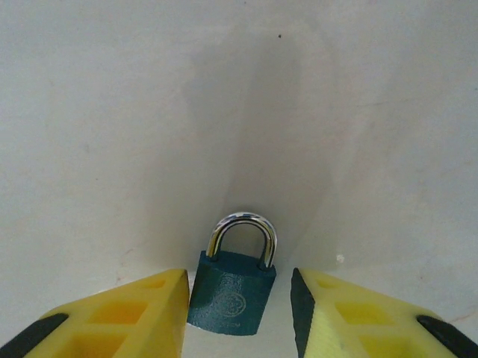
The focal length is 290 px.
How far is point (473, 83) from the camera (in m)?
0.080
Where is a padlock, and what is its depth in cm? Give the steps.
Position in the image: (233, 283)
Endpoints: (222, 332), (250, 212)
Span in the image = √((250 - 222)² + (332 - 212)²) = 123 px
Physical span ≈ 3.9 cm
Distance = focal length · physical span / span in the image = 290 · 3.9 / 123 = 9.2 cm
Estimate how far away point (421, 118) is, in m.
0.083
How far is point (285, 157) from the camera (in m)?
0.088
